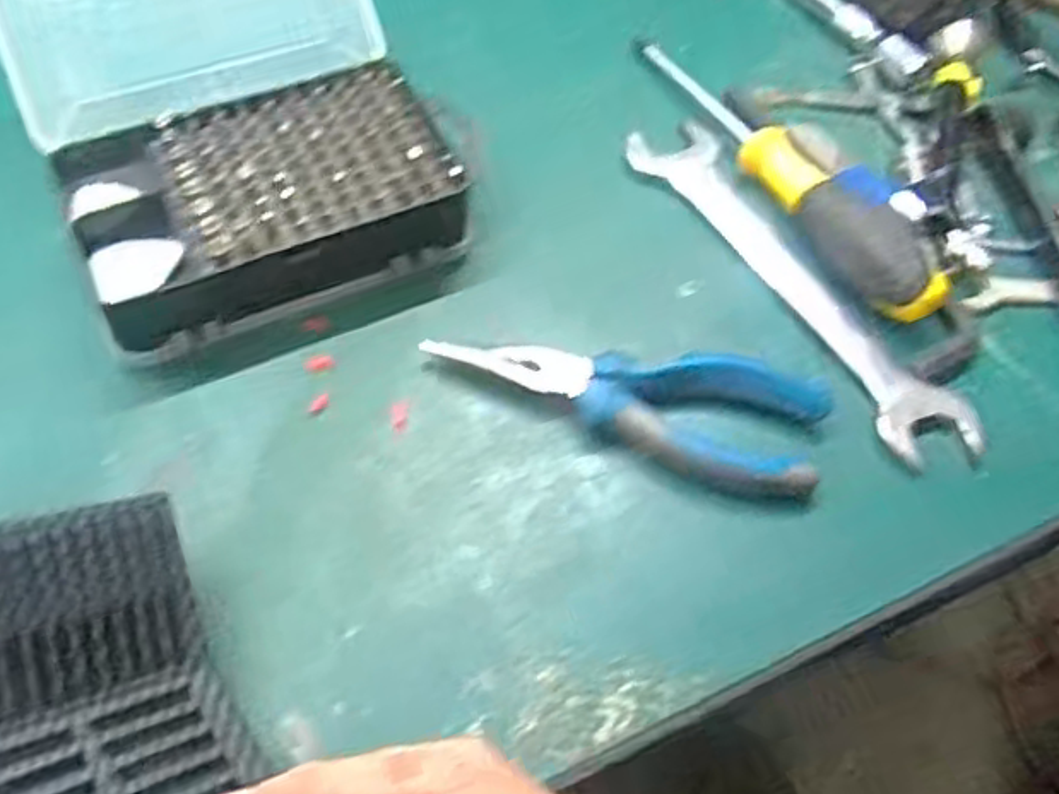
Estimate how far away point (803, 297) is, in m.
0.441
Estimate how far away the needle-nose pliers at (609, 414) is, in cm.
38.7
